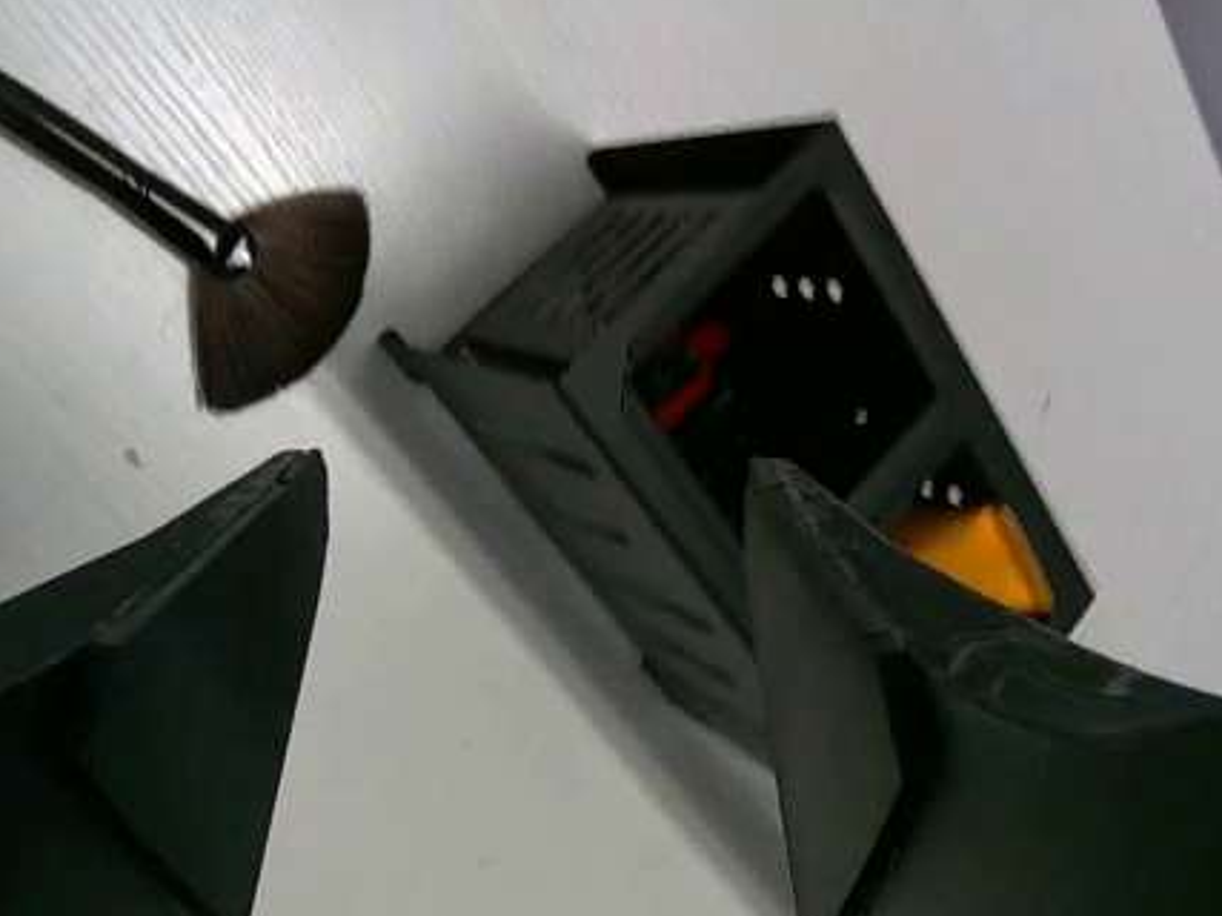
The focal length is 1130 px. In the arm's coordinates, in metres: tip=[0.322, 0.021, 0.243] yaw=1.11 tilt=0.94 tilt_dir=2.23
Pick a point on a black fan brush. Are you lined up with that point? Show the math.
Black fan brush: at (279, 301)
Going straight down, the gripper lands at: (176, 362)
Error right in the image ~ 0.030 m
Error up in the image ~ 0.018 m
Image right, in the arm's axes = (cos(yaw), sin(yaw)) = (cos(1.11), sin(1.11)) = (0.445, 0.896)
Image up, in the arm's axes = (-sin(yaw), cos(yaw)) = (-0.896, 0.445)
Move = error right * image right + error up * image up = 0.030 * (0.445, 0.896) + 0.018 * (-0.896, 0.445) = (-0.003, 0.035) m
New position = tip + move = (0.322, 0.021) + (-0.003, 0.035) = (0.319, 0.056) m
Length of the move = sqrt((-0.003)**2 + 0.035**2) = 0.035 m
Lined up (within 0.02 m)? 0.035 >= 0.02, so no
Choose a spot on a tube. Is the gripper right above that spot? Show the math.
Tube: at (980, 551)
Going straight down, the gripper lands at: (176, 362)
Error right in the image ~ 0.214 m
Error up in the image ~ -0.058 m
Image right, in the arm's axes = (cos(yaw), sin(yaw)) = (cos(1.11), sin(1.11)) = (0.445, 0.896)
Image up, in the arm's axes = (-sin(yaw), cos(yaw)) = (-0.896, 0.445)
Move = error right * image right + error up * image up = 0.214 * (0.445, 0.896) + (-0.058) * (-0.896, 0.445) = (0.147, 0.166) m
New position = tip + move = (0.322, 0.021) + (0.147, 0.166) = (0.469, 0.187) m
Length of the move = sqrt(0.147**2 + 0.166**2) = 0.222 m
Lined up (within 0.02 m)? 0.222 >= 0.02, so no
